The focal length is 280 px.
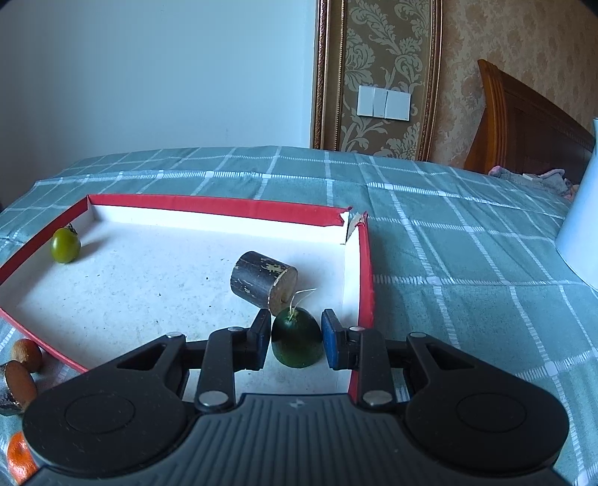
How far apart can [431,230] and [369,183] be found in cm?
13.5

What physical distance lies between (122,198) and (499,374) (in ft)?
1.116

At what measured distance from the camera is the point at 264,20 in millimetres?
569

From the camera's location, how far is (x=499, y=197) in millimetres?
411

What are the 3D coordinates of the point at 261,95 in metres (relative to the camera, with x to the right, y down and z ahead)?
(-0.098, -0.430, 0.699)

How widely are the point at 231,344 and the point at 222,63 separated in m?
0.784

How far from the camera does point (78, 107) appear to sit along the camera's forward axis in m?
0.576

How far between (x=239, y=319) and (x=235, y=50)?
2.419 ft

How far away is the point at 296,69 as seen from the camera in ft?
2.203

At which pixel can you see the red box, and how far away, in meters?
(224, 208), 0.256 meters

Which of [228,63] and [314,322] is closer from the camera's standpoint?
[314,322]

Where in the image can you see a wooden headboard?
(523,123)

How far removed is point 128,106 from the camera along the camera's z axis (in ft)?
2.062

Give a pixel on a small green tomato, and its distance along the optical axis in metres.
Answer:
[65,245], 0.200 metres

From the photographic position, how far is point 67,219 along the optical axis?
9.39 inches

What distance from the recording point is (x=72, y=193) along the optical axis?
1.183 ft

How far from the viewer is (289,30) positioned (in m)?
0.599

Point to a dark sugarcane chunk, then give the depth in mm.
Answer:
[263,283], 169 mm

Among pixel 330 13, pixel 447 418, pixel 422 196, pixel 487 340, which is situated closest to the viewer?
pixel 447 418

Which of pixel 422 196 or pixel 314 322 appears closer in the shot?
pixel 314 322

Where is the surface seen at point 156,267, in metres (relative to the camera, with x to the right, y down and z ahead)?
(-0.120, 0.016, 0.218)
